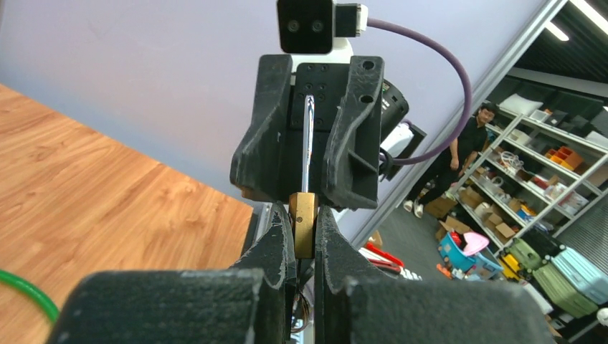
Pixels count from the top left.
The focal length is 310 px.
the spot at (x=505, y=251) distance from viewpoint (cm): 386.8
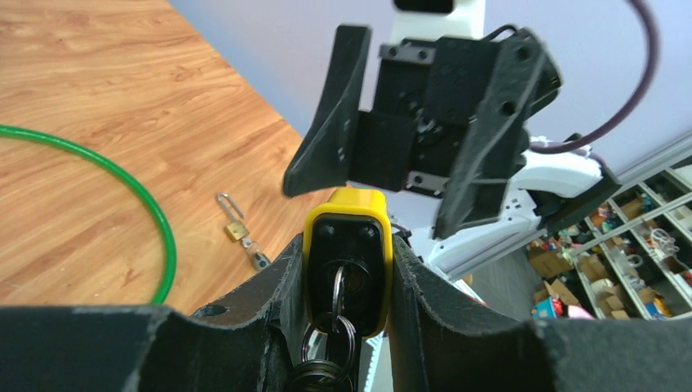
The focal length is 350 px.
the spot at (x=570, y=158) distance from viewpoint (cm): 43.0
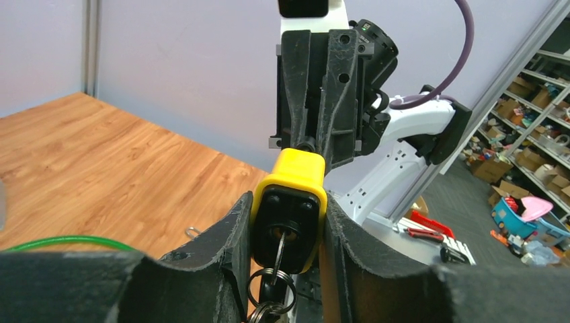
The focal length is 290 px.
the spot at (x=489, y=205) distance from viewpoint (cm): 375.5
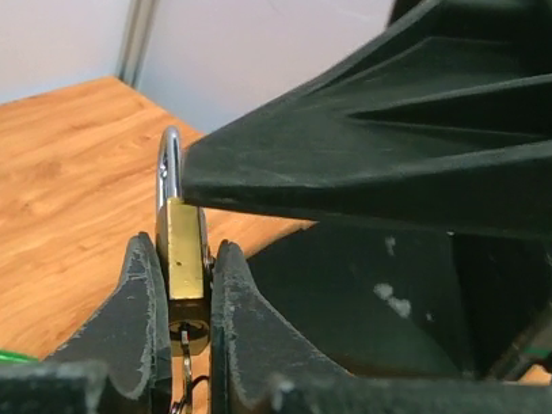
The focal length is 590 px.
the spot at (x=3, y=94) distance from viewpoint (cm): 72.2
